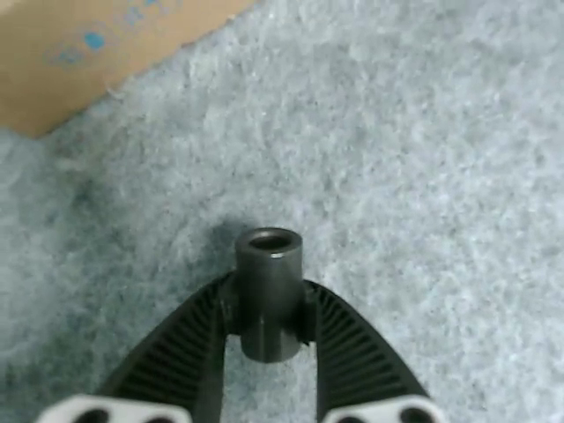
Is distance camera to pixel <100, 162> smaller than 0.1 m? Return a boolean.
False
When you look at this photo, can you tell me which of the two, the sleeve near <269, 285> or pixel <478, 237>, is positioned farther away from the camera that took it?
It's pixel <478, 237>.
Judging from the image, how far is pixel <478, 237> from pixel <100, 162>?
Around 0.137 m, point to point.
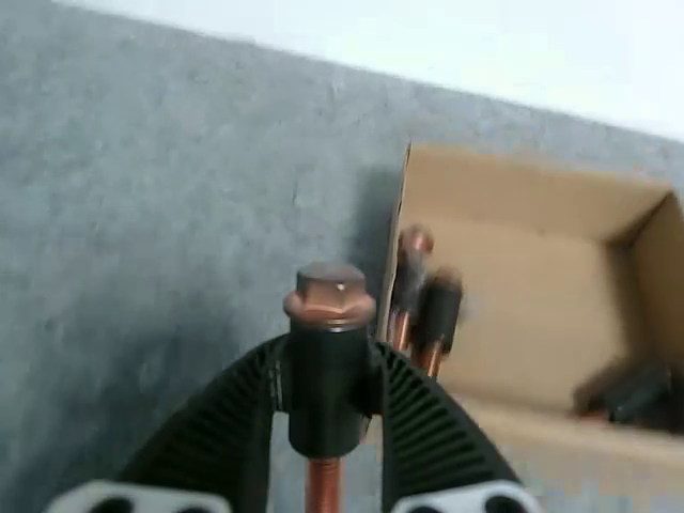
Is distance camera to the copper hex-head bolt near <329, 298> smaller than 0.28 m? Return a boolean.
True
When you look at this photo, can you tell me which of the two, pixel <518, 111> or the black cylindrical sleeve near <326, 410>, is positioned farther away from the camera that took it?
It's pixel <518, 111>.
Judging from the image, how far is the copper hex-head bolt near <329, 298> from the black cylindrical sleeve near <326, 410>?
Around 0.028 m, point to point.
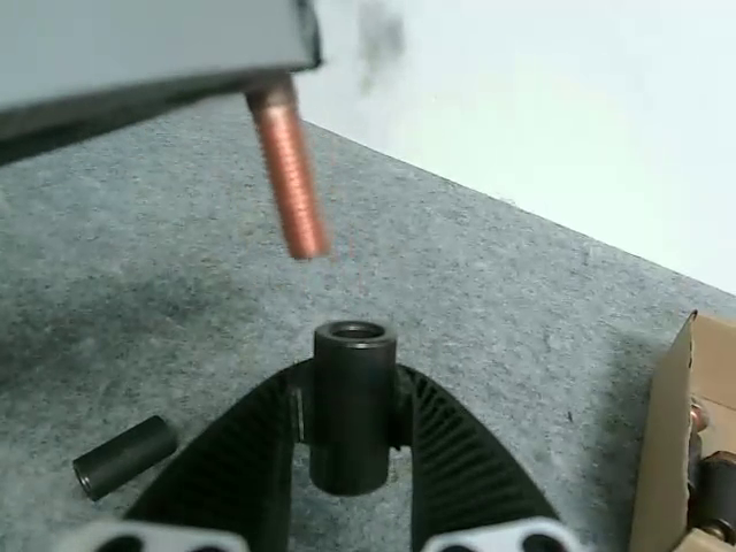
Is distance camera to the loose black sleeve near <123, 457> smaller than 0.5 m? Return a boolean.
True
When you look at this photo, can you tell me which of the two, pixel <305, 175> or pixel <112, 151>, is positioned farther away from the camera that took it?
It's pixel <112, 151>.
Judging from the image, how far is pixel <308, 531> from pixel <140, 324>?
Around 0.146 m, point to point.
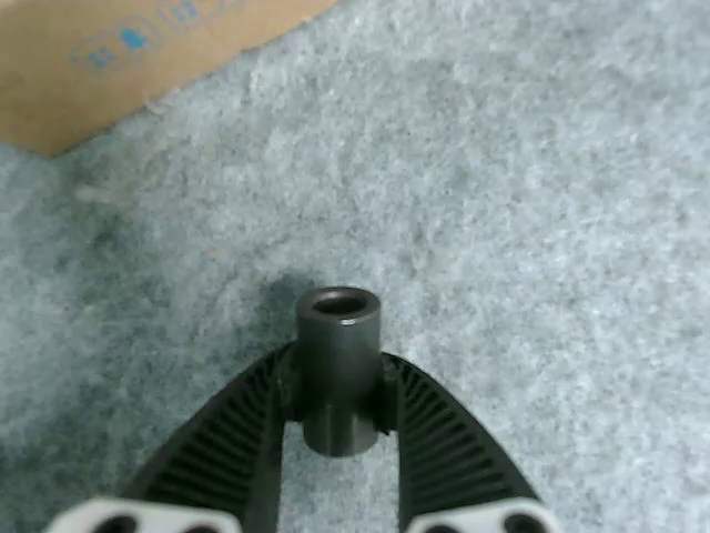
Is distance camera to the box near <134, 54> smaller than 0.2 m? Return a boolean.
True
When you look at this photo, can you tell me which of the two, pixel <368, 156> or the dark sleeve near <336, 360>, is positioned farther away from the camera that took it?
It's pixel <368, 156>.
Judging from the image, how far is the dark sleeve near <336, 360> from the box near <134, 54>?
Around 0.092 m, point to point.
